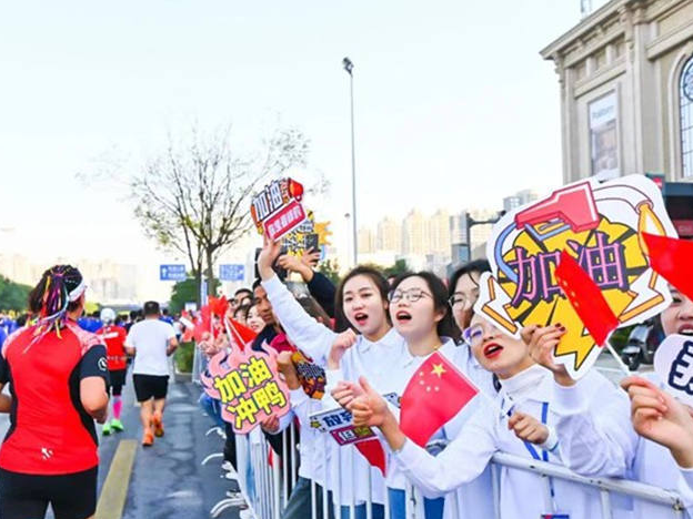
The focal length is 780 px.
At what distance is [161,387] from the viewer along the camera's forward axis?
9.52 metres

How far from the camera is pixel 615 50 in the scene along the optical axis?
35.6m

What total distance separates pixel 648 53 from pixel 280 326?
32186 millimetres

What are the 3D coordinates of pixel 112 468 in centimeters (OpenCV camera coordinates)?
(-240, 215, 791)

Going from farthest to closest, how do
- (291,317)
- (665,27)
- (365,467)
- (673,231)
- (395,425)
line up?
(665,27)
(291,317)
(365,467)
(395,425)
(673,231)

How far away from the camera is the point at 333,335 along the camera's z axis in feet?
13.9

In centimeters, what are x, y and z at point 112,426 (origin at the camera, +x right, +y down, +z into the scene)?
(-314, 224, 1035)

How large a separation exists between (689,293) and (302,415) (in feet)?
8.44

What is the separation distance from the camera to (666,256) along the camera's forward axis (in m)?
1.70

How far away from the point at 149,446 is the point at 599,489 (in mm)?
7741

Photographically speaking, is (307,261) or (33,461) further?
(307,261)

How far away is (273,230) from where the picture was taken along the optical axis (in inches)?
171

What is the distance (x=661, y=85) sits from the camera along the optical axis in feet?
107

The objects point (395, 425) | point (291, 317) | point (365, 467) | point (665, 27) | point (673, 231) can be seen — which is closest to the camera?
point (673, 231)

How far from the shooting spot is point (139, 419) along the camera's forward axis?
37.9 feet

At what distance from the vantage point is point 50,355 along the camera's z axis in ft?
12.3

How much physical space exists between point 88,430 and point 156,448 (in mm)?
5525

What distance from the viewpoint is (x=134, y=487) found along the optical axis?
280 inches

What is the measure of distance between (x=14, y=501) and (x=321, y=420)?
1832 mm

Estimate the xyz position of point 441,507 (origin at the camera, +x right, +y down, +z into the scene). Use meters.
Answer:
(0.36, 0.94, 2.91)

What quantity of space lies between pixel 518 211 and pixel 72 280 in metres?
2.48

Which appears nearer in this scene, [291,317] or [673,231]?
[673,231]

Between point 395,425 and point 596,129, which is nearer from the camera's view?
point 395,425
